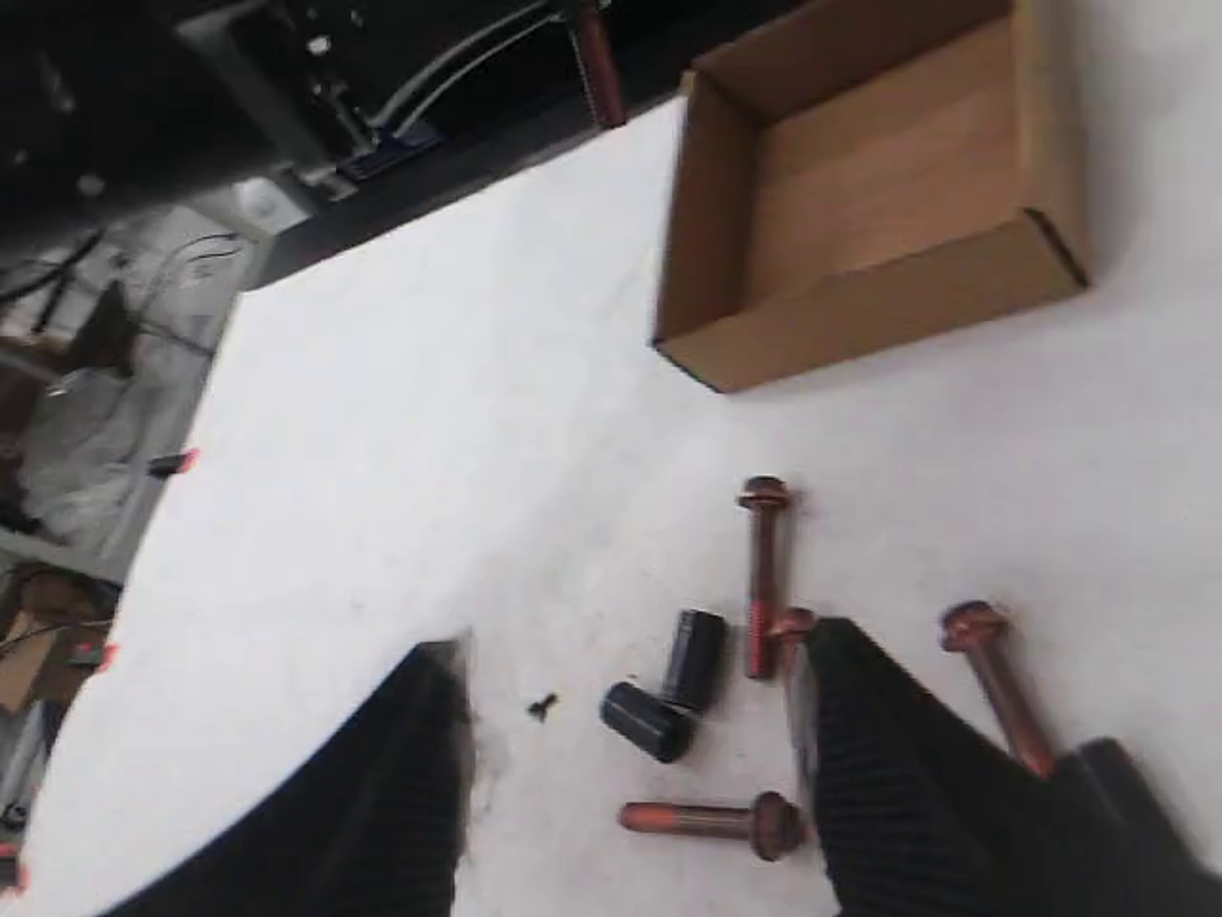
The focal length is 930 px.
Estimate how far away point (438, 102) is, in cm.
70.3
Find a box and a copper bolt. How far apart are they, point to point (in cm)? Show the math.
Box: pixel (881, 167), depth: about 39.0 cm
Copper bolt: pixel (974, 629), depth: about 27.7 cm
Gap in the image plane: about 16.6 cm
Depth gap = 39.0 - 27.7 = 11.3 cm
Distance = sqrt(gap in the image plane^2 + depth gap^2) = sqrt(16.6^2 + 11.3^2) = 20.1 cm
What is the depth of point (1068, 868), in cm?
6.8
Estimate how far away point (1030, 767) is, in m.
0.254
